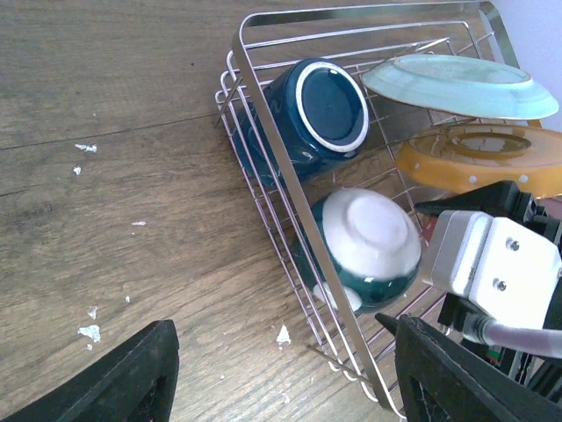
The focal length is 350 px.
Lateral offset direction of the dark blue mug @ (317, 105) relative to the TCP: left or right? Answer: Right
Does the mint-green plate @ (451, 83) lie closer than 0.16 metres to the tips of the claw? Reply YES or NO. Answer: NO
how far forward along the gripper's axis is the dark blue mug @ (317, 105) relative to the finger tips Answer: 7.4 inches
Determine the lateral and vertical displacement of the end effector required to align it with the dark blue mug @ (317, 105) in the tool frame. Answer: Right by 0.9 inches, up by 1.5 inches
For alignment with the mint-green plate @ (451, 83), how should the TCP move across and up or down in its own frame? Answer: Right by 6.0 inches, up by 1.9 inches
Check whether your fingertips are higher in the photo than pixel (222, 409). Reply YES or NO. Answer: YES
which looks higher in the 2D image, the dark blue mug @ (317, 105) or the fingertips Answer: The dark blue mug @ (317, 105)
